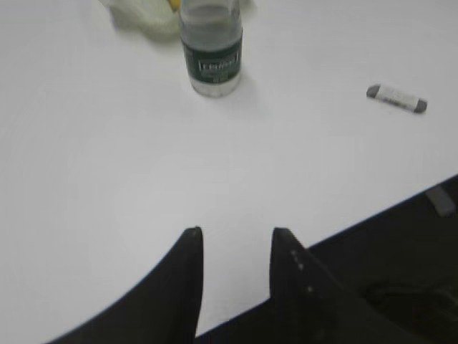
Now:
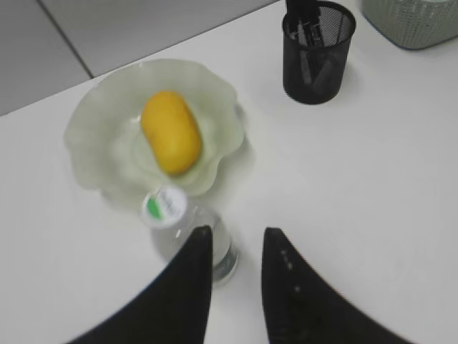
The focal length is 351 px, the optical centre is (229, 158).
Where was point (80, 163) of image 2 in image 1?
out of view
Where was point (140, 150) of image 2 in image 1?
out of view
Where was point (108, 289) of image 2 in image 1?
[121, 90]
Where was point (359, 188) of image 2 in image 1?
[345, 27]
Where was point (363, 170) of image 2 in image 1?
[349, 15]
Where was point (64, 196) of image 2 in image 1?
[74, 22]
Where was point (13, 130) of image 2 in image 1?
out of view
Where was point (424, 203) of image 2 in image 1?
[397, 39]
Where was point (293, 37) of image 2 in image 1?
out of view
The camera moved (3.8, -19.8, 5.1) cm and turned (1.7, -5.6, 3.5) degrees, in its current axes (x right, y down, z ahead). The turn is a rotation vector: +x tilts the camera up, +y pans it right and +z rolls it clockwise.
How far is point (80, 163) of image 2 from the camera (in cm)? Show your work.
In image 1: out of view, so can't triangulate
Estimated depth ≈ 40.4 cm
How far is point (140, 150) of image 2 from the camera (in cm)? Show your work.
In image 1: out of view, so can't triangulate
Estimated depth ≈ 45.4 cm
